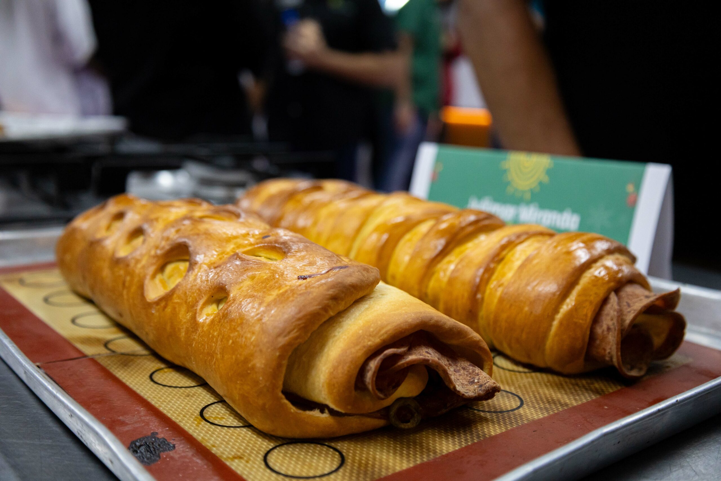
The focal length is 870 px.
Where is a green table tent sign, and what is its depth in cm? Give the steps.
Position in the image: (557, 195)
Opposite edges: (416, 164), (672, 218)
Size in pixels = √((672 − 416)² + (218 − 164)²) = 262 px
Actual size ≈ 19.0 cm
Depth = focal length × actual size ÷ size in pixels = 870 × 19.0 ÷ 262 = 63.1 cm
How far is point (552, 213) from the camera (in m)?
0.634
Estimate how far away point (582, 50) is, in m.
0.718
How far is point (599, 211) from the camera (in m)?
0.610
